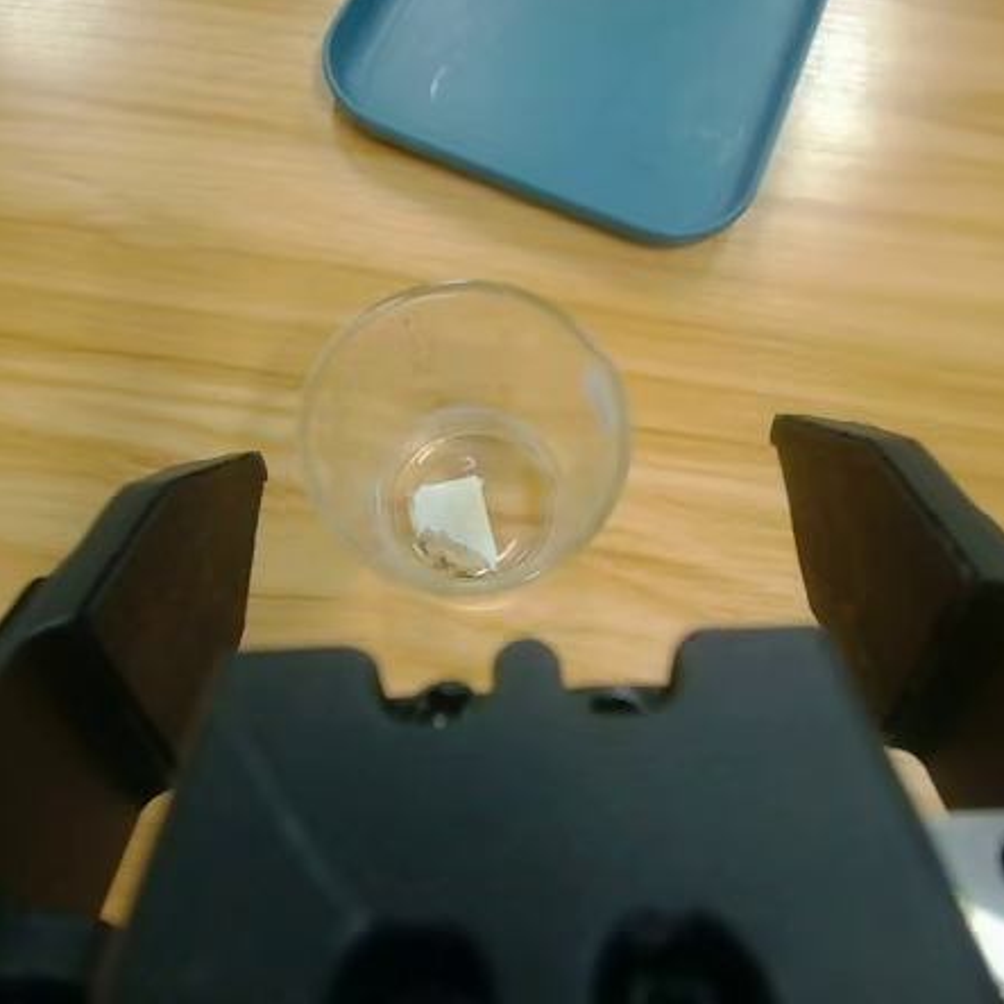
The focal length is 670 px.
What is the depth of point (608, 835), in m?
0.047
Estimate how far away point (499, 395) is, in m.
0.238
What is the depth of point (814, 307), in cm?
25.1
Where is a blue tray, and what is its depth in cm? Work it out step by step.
Pixel: (601, 64)
Endpoints: (329, 79), (794, 79)
Size in pixels = 794 − 329 = 465 px
Actual size ≈ 18.3 cm
Distance from the camera = focal length × actual size / size in pixels = 670 × 18.3 / 465 = 26.4 cm
